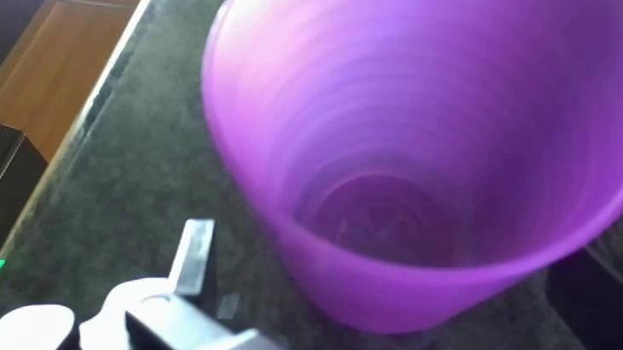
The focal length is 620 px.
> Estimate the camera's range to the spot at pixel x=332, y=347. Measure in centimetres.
17.0 centimetres
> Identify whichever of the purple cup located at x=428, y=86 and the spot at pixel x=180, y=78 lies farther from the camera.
the spot at pixel x=180, y=78
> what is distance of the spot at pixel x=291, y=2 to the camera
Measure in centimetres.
12.8 centimetres
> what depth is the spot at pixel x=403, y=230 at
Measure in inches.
7.2 inches
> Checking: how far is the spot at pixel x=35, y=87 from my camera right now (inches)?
51.1 inches
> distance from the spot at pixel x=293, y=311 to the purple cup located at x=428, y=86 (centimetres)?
7.1 centimetres
